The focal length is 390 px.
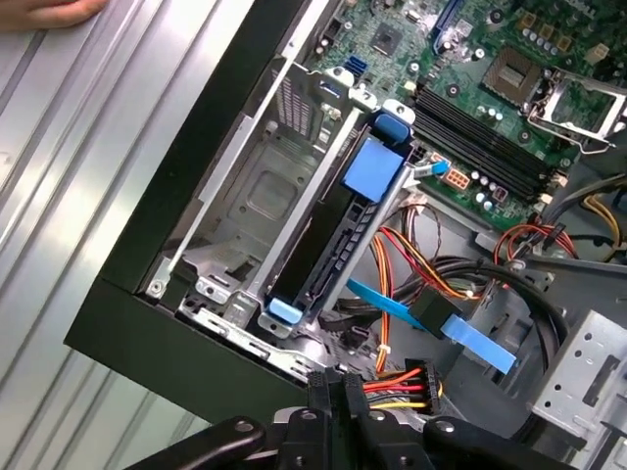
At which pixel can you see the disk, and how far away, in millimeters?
(338, 240), 198 millimeters

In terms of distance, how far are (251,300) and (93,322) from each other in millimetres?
72

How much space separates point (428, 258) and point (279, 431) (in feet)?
0.893

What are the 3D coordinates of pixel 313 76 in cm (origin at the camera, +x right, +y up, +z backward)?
(0.0, 8.2, -19.4)

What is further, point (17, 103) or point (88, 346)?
point (17, 103)

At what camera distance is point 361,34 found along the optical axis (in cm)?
32.7

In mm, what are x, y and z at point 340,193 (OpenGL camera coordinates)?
(14, 24, -197)

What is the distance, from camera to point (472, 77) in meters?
0.333

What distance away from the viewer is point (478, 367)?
1.023ft

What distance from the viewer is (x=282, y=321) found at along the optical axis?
0.194 metres

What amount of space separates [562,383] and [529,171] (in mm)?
199

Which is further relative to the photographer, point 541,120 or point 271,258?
point 541,120

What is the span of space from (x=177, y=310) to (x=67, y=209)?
0.758 feet

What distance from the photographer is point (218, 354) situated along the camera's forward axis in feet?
0.583

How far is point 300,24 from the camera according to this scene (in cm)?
17.8

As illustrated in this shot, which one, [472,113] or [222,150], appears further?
[472,113]

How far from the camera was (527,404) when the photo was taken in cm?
19.9

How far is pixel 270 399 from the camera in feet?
0.590
